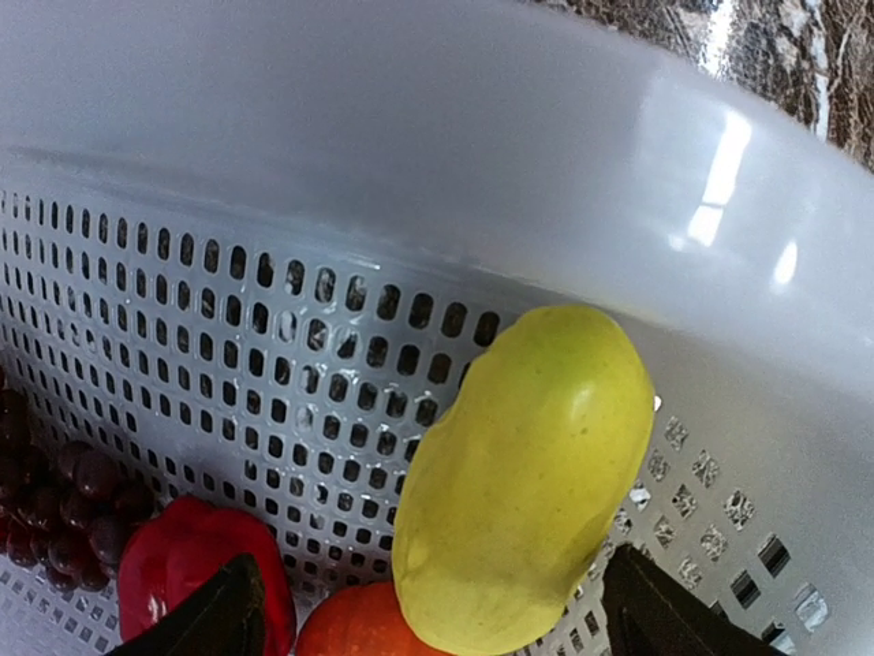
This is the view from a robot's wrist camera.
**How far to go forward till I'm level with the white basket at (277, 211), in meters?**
0.070 m

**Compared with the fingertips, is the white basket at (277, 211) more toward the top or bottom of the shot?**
Top

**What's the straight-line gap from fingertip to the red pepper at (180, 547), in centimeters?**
10.4 cm

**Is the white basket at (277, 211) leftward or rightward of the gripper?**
Left

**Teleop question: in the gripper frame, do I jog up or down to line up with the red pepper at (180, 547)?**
Down

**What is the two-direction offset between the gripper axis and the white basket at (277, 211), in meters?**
Left 0.046 m, up 0.066 m

